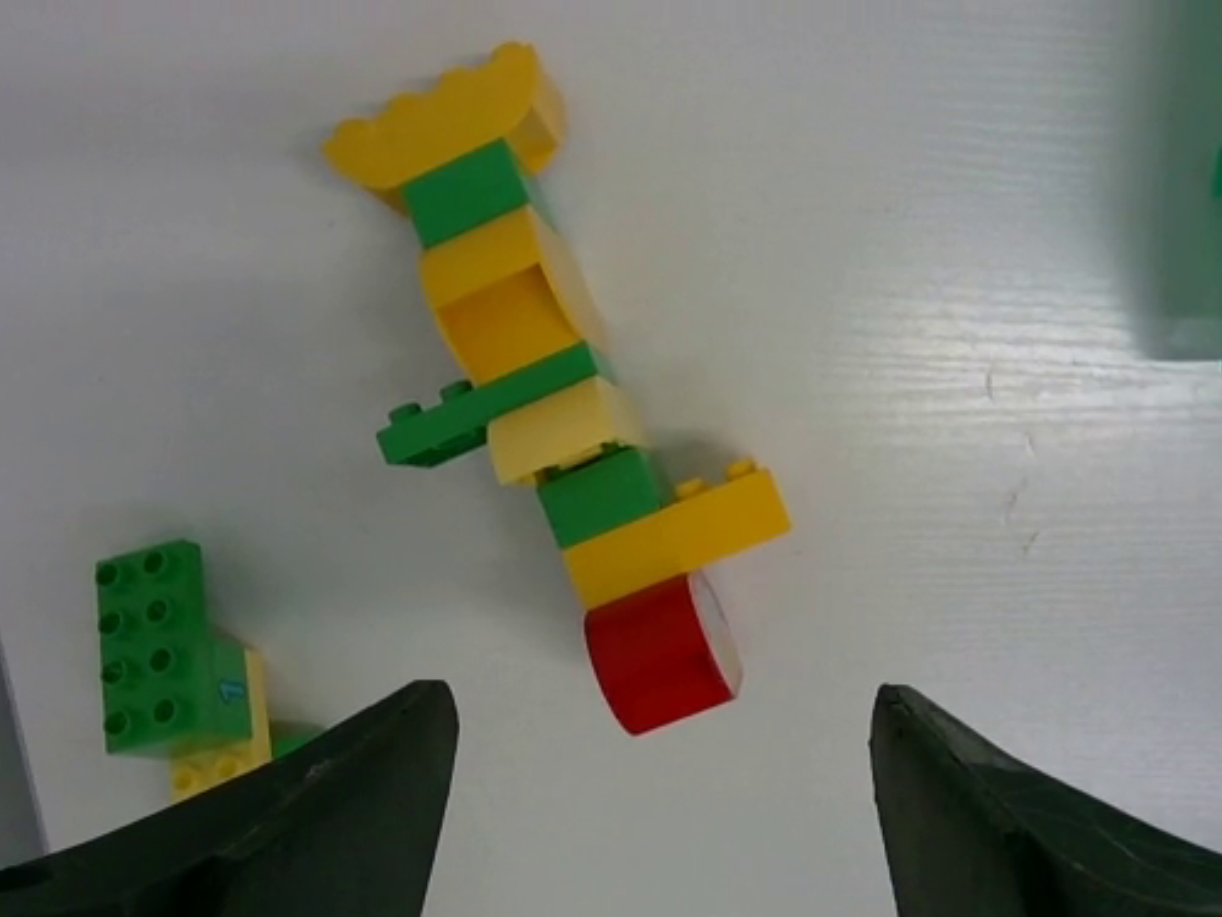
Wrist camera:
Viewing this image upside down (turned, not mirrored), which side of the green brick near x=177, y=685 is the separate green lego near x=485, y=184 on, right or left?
Left.
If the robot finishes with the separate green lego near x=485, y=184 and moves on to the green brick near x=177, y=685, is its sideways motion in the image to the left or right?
Left.
